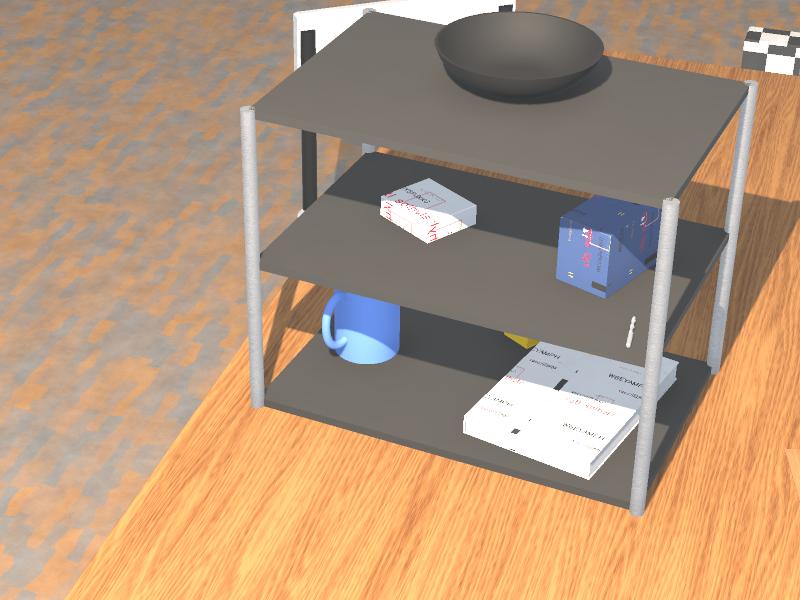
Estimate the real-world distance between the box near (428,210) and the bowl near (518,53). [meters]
about 0.21 m
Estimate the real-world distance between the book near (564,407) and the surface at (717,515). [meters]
about 0.22 m
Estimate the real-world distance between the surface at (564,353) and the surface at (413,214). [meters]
about 0.26 m
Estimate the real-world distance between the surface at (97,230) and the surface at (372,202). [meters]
about 2.16 m
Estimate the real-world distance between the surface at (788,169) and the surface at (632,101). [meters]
about 0.78 m
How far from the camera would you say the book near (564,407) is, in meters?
about 1.98 m
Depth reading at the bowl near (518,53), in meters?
about 1.94 m
